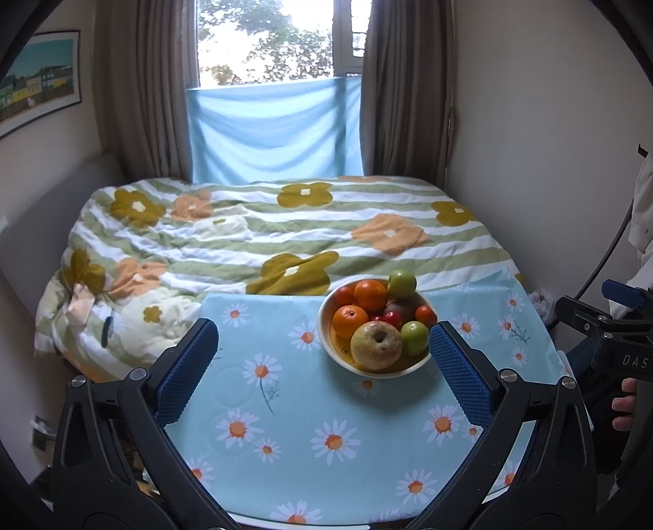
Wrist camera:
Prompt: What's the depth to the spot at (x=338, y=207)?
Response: 110.2 cm.

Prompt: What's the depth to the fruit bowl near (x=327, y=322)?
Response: 40.4 cm.

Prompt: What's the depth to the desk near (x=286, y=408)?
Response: 30.0 cm.

